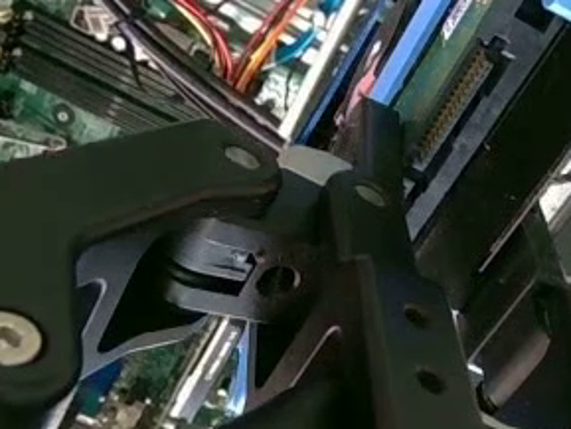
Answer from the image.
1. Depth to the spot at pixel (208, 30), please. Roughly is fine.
Around 0.31 m.
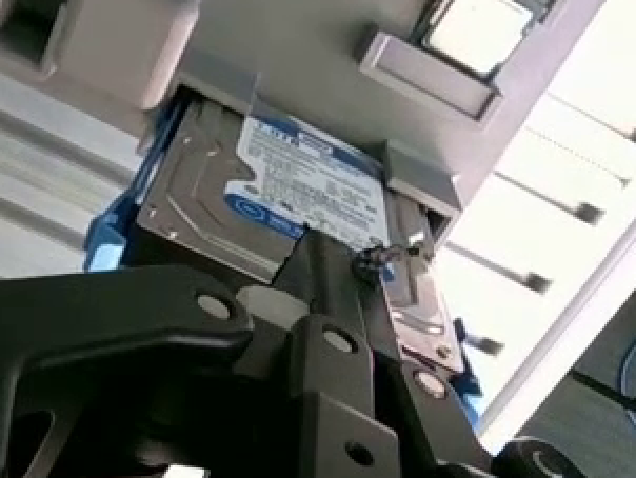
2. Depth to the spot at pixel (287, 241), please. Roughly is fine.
Around 0.25 m.
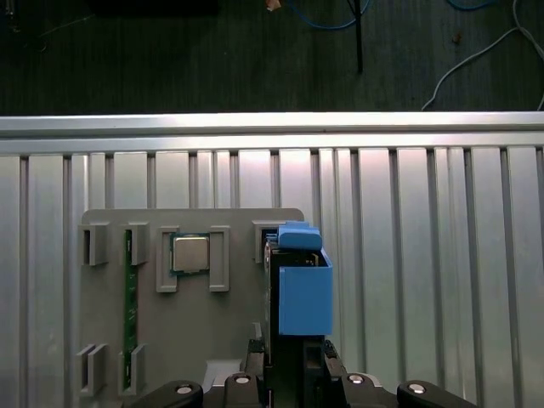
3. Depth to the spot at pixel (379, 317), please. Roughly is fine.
Around 0.33 m.
